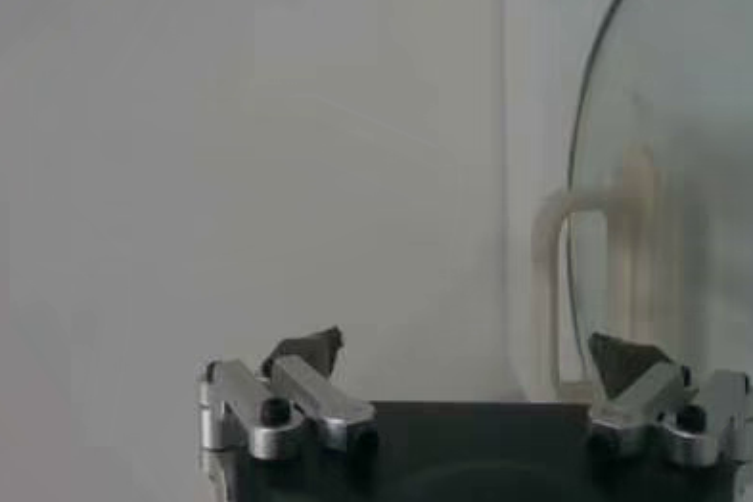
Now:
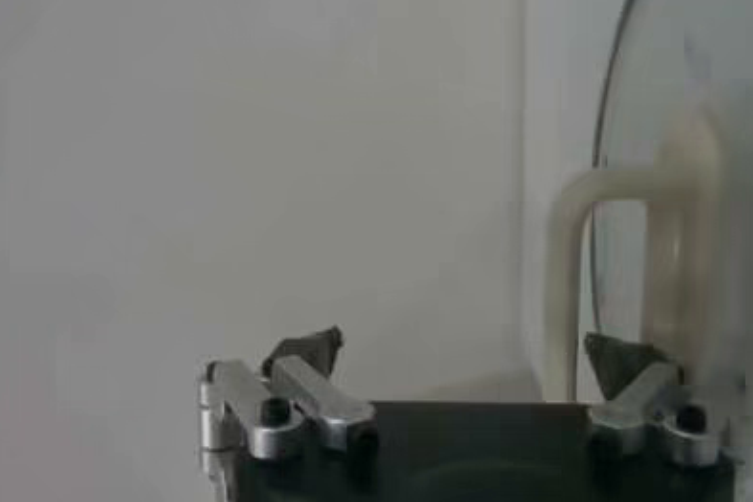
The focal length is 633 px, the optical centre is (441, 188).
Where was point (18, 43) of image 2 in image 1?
[55, 91]
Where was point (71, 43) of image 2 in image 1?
[103, 90]
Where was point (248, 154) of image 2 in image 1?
[259, 188]
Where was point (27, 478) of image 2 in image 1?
[43, 498]
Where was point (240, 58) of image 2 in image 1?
[254, 103]
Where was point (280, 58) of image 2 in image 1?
[289, 103]
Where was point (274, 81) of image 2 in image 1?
[284, 123]
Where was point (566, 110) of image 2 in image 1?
[543, 145]
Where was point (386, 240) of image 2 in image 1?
[383, 266]
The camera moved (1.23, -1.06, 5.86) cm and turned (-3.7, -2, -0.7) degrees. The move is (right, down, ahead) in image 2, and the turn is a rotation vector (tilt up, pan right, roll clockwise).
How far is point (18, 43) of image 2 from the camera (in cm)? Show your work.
Match in image 1: (55, 91)
Lens distortion: small
Corrected for the turn = (55, 91) rotated by (3.7, 2, 0.7) degrees = (82, 47)
Parallax in x = 82 - 18 = 64 px
Pixels from centre = 82 - 441 = -359 px
Depth = (focal length · move right - pixels from centre · move ahead) / parallax = (633 · 1.23 - (-359) · 5.86) / 64 = (778.59 - (-2103.74)) / 64 = 2882.33 / 64 = 45.0 cm
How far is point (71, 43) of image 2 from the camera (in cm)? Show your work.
Match in image 1: (103, 90)
Lens distortion: small
Corrected for the turn = (103, 90) rotated by (3.7, 2, 0.7) degrees = (128, 46)
Parallax in x = 128 - 71 = 57 px
Pixels from centre = 128 - 441 = -313 px
Depth = (focal length · move right - pixels from centre · move ahead) / parallax = (633 · 1.23 - (-313) · 5.86) / 57 = (778.59 - (-1834.18)) / 57 = 2612.77 / 57 = 45.8 cm
